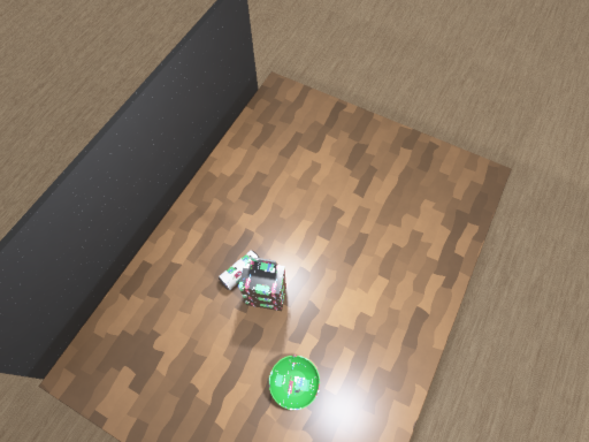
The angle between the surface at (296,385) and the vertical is 90 deg.
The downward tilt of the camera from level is 65 deg.
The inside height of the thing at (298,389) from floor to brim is 2 inches.
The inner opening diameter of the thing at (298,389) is 5 inches.
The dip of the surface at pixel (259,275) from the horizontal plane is 0 deg.
